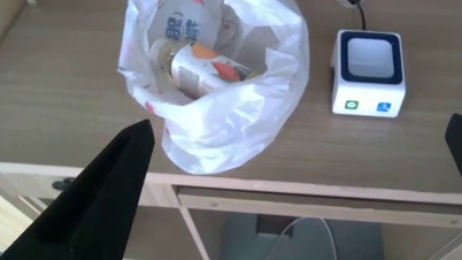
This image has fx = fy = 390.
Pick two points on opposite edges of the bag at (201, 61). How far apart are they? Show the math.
True span: about 25.3 cm
Edge pixels: (137, 101), (295, 5)
Span in the image = sqrt((295 - 137)^2 + (101 - 5)^2) = 185 px
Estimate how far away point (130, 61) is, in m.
0.545
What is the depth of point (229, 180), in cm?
49.7
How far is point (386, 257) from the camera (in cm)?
112.6
